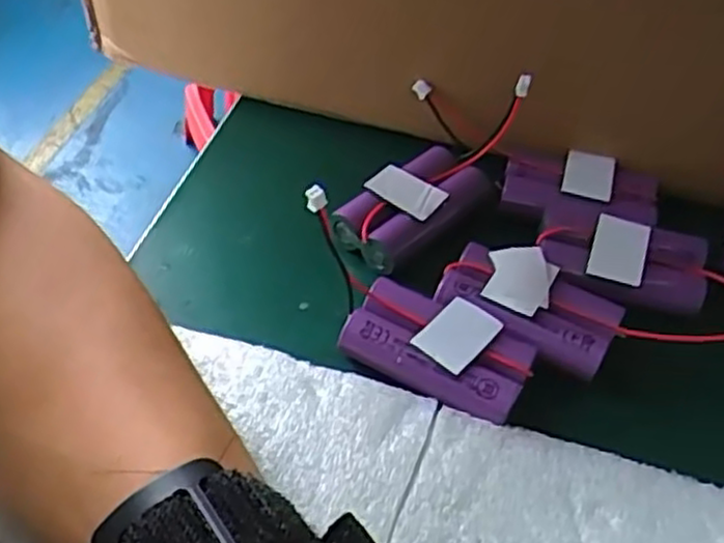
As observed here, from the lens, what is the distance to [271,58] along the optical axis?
1.192 ft

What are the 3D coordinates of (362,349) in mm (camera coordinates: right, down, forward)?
(0, 28, 282)

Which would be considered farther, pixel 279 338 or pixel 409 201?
pixel 409 201

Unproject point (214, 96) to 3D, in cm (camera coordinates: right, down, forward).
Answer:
(-23.5, -27.7, 124.5)

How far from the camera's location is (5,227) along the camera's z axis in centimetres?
23.2

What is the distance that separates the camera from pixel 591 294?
305 mm

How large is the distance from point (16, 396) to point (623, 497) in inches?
7.35

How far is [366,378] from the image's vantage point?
27.6cm

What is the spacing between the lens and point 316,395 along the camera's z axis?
0.884 ft

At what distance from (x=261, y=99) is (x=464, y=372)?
19.0 cm

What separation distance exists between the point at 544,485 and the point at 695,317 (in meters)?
0.102

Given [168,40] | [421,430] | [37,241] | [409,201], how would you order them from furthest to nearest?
[168,40]
[409,201]
[421,430]
[37,241]

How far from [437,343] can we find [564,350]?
0.155 ft

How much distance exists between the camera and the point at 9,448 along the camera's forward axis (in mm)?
202

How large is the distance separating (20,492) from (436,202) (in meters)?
0.193

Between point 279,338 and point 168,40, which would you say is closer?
point 279,338

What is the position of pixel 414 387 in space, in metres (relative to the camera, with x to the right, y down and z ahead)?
(0.018, 0.041, 0.276)

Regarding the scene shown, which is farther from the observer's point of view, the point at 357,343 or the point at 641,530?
the point at 357,343

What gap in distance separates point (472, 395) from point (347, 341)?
0.159ft

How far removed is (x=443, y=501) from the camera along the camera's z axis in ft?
0.803

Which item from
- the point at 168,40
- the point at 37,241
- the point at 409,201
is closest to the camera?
the point at 37,241

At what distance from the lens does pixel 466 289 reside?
298 mm

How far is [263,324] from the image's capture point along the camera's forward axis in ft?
0.985
